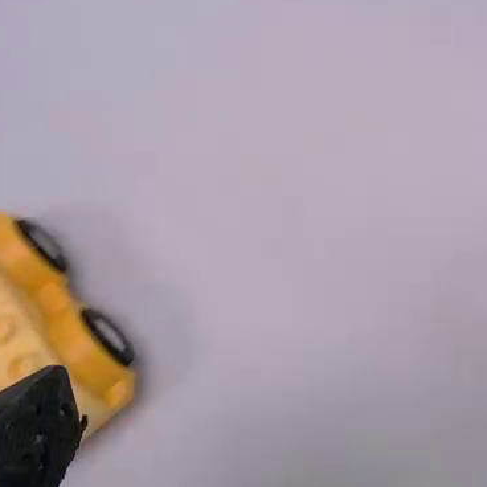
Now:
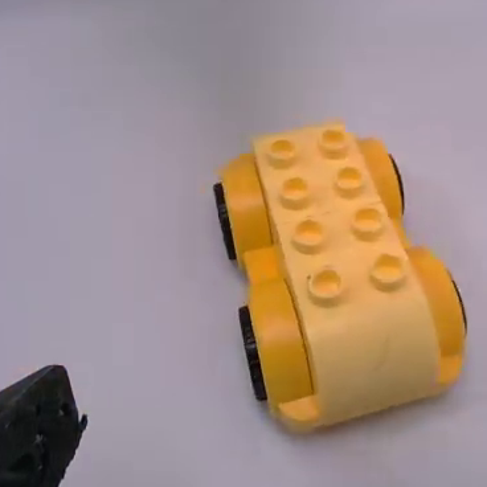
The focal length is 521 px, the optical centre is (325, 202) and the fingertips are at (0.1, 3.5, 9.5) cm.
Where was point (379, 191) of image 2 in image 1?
[8, 281]
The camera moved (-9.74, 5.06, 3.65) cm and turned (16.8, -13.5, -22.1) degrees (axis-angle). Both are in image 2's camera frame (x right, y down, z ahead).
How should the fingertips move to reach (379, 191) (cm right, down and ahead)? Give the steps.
Match in image 1: (8, 281)
Lens distortion: small
Without the rotation = (8, 281) rotated by (-16.8, 13.5, 22.1) degrees = (110, 327)
Parallax in x = 110 − 379 = -269 px
Pixels from centre = 110 − 325 = -215 px
Depth = (focal length × move right − pixels from centre × move ahead) ÷ parallax = (521 × (-9.74) − (-215) × 3.65) ÷ (-269) = (-5074.54 − (-784.75)) ÷ (-269) = -4289.79 ÷ (-269) = 15.9 cm
Right of the camera = (x − centre x) × depth ÷ focal length = (379 − 325) × 15.9 ÷ 521 = 1.6 cm
Down from the camera = (y − centre y) × depth ÷ focal length = (191 − 202) × 15.9 ÷ 521 = -0.3 cm
From the fingertips = (right, down, depth) − fingertips = (1.6, -0.3, 15.9) − (0.1, 3.5, 9.5) = (1.5, -3.8, 6.4) cm
Between the fingers? no
